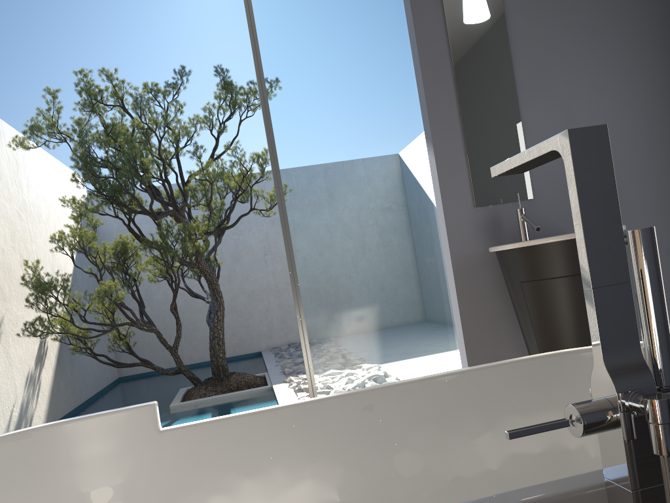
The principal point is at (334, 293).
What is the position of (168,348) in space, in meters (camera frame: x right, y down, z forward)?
(-1.70, 0.56, 5.92)

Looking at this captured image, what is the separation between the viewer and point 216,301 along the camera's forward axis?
19.8 feet

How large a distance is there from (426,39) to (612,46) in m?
1.14

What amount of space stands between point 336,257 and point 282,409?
1805mm

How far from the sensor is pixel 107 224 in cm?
865

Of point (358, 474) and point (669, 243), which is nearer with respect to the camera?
point (358, 474)

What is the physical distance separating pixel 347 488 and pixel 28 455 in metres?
0.80

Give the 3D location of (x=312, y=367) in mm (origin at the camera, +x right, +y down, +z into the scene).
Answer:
(-126, 414, 3231)

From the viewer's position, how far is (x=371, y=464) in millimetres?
1562

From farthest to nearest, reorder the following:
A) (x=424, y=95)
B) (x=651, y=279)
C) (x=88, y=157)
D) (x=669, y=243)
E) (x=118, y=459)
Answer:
(x=88, y=157)
(x=669, y=243)
(x=424, y=95)
(x=118, y=459)
(x=651, y=279)

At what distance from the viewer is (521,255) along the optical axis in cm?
274

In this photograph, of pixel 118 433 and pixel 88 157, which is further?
pixel 88 157

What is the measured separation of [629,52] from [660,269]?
3330 mm

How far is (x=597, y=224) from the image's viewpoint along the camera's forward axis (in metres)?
0.70

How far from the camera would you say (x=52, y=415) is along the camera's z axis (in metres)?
5.64

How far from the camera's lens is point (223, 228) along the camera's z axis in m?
5.40

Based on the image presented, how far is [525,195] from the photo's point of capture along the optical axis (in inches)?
130

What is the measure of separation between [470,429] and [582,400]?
333 mm

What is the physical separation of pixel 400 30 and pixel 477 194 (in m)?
1.05

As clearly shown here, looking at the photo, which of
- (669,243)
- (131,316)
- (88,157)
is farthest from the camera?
(131,316)

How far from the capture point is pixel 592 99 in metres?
3.39

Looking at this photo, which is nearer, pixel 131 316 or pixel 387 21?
pixel 387 21

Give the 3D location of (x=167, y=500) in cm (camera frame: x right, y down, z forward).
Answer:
(-43, 53, 148)
